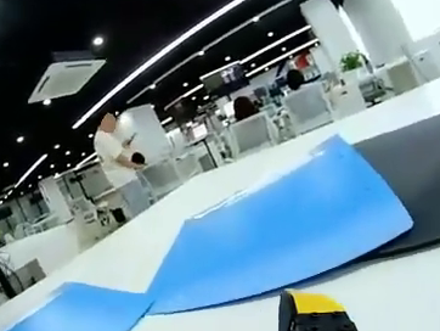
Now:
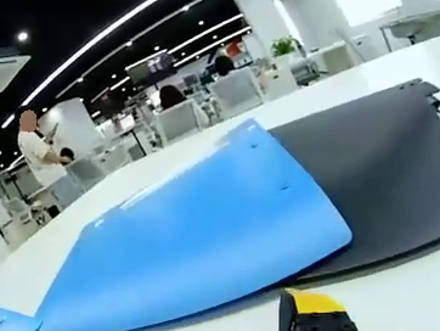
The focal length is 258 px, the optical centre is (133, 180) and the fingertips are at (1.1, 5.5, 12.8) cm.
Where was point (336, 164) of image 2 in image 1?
[406, 174]
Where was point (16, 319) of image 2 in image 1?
[125, 296]
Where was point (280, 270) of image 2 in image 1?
[360, 248]
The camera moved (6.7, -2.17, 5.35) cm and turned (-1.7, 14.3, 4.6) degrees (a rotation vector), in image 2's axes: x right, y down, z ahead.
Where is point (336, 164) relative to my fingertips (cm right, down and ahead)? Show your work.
Match in image 1: (406, 174)
Lens distortion: too large to triangulate
Depth by eye ≈ 18.9 cm
Right of the camera ≈ 19.2 cm
Down from the camera ≈ -1.5 cm
From the fingertips = (right, down, depth) - fingertips = (19.2, -1.5, 18.9) - (1.1, 5.5, 12.8) = (18.1, -7.0, 6.1) cm
Would the fingertips close on that exact spot? no
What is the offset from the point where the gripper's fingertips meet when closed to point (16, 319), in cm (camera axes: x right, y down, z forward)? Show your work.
Match in image 1: (125, 296)
Lens distortion: too large to triangulate
Depth by eye ≈ 27.9 cm
Right of the camera ≈ -15.4 cm
Down from the camera ≈ 18.3 cm
From the fingertips = (right, down, depth) - fingertips = (-15.4, 18.3, 27.9) - (1.1, 5.5, 12.8) = (-16.5, 12.8, 15.1) cm
Would the fingertips close on that exact spot? no
